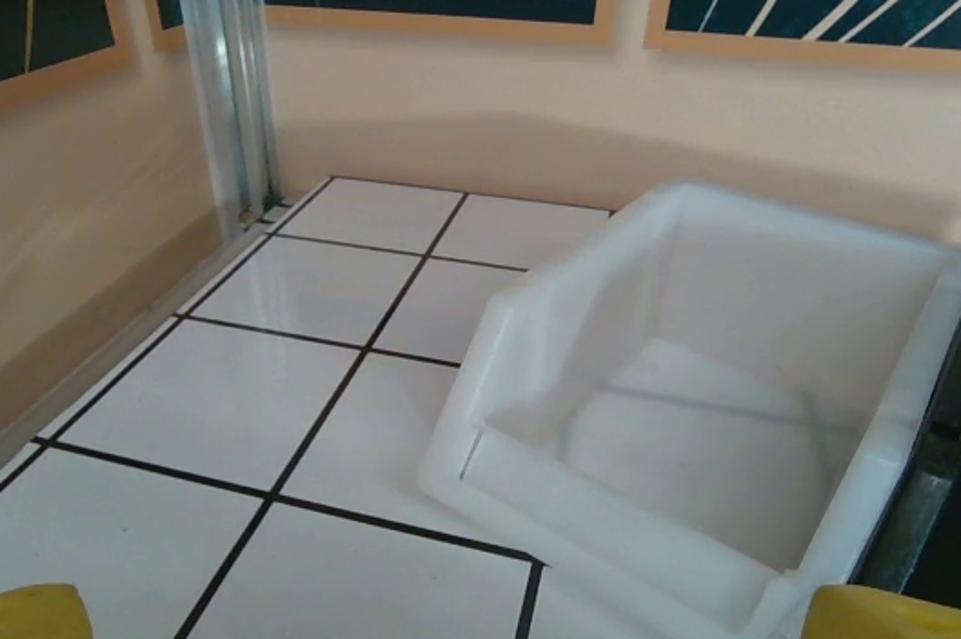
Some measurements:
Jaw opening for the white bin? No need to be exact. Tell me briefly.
Around 12 cm, I'd say.
